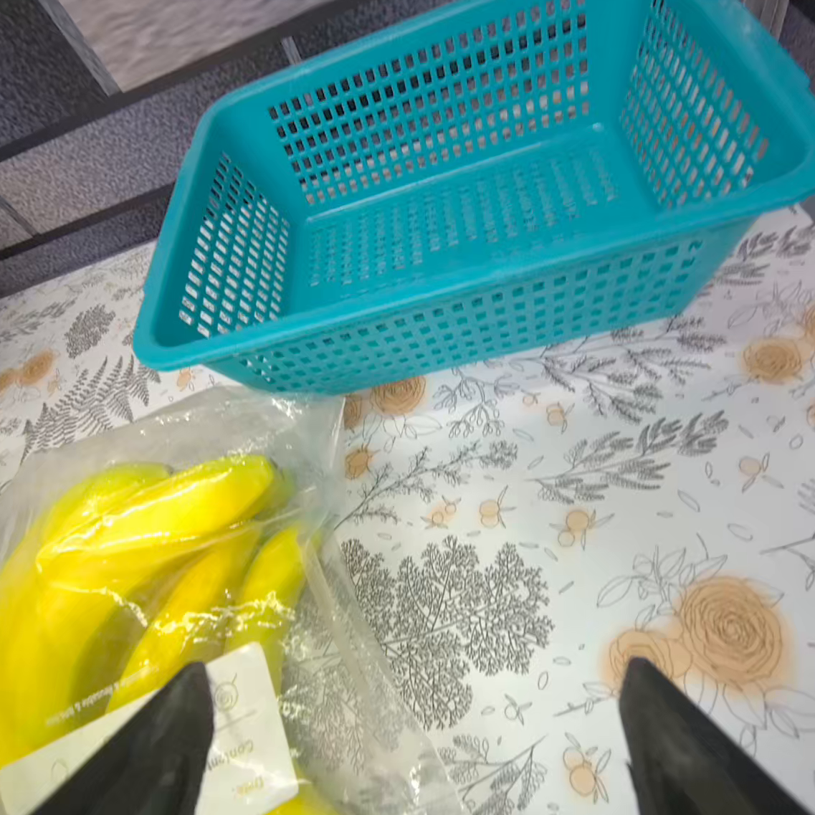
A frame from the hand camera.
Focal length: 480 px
Q: Hand placement for shoving the banana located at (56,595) away from the gripper: left or right side of it, from the camera's view?
A: Right.
Q: Someone who gets it wrong says the banana is on which side of the gripper in the camera view, right or left?
A: Right.
